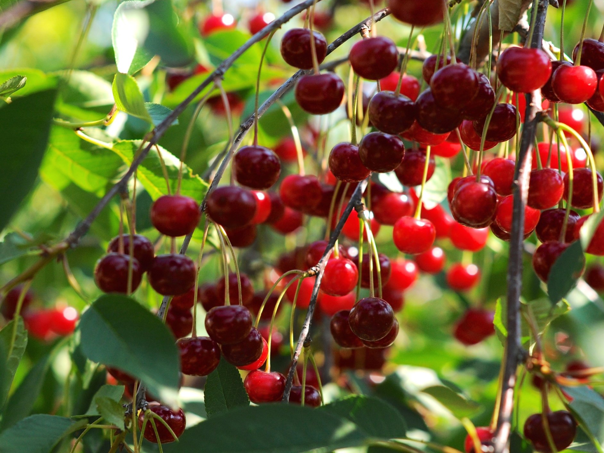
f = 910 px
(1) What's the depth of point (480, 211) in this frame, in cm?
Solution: Around 33.5cm.
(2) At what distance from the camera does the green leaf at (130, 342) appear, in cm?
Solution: 29.2cm.
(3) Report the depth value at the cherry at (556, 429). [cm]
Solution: Looks like 34.8cm.
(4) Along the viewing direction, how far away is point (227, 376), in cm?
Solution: It's roughly 36.3cm from the lens.
